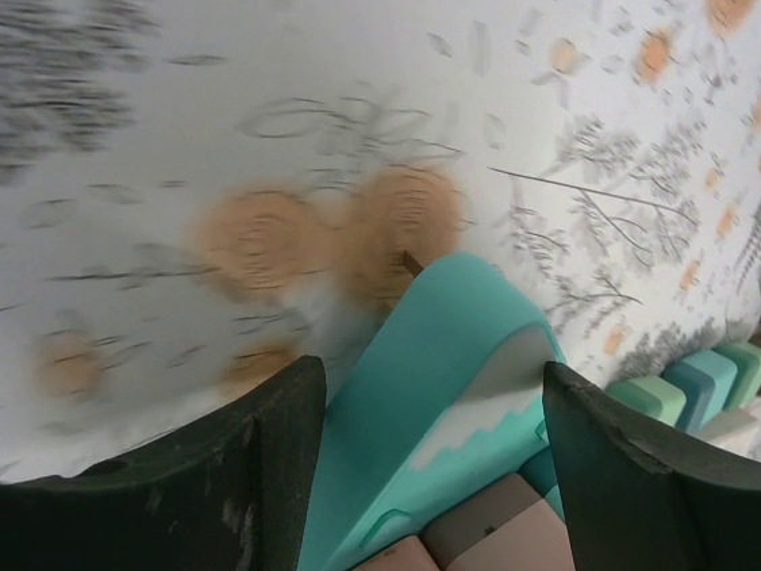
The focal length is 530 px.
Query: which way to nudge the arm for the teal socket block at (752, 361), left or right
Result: Right
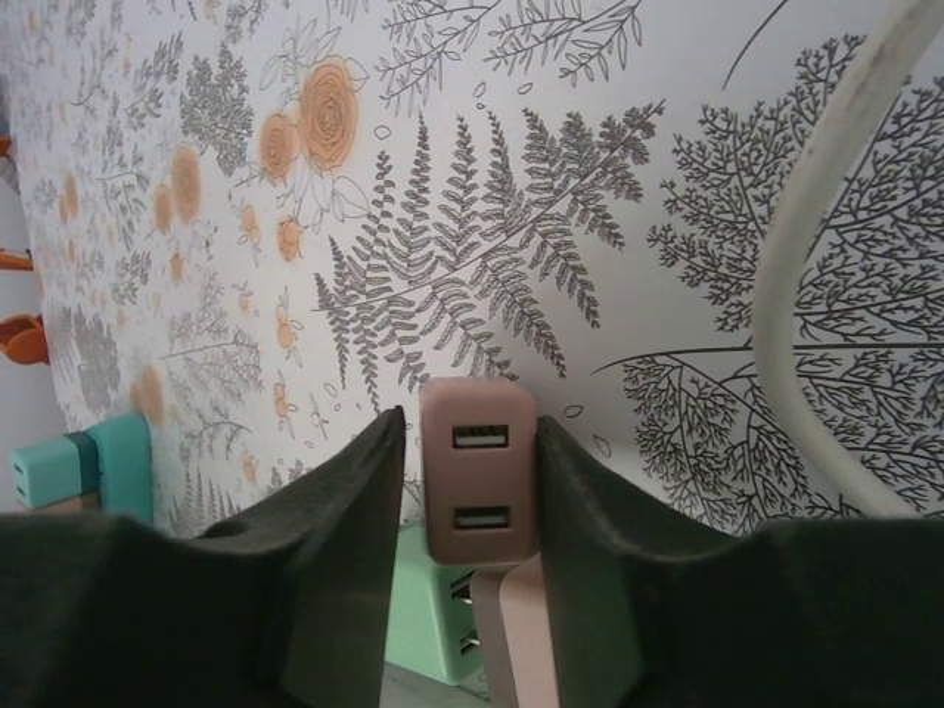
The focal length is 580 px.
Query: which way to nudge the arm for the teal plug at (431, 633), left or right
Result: Left
